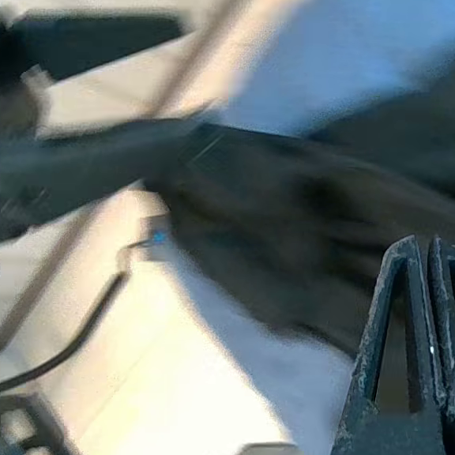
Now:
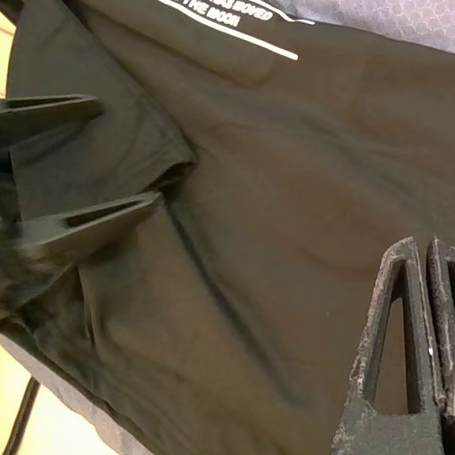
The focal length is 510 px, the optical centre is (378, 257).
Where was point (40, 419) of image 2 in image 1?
[114, 316]
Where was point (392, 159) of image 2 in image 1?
out of view
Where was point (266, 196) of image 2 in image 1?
out of view
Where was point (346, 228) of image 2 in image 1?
out of view
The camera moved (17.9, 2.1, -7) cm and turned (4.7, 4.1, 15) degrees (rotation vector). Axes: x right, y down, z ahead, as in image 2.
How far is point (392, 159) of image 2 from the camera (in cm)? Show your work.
In image 1: out of view, so can't triangulate
Depth by eye ≈ 30.0 cm
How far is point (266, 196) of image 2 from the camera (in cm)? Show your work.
In image 1: out of view, so can't triangulate
Depth by eye ≈ 33.3 cm
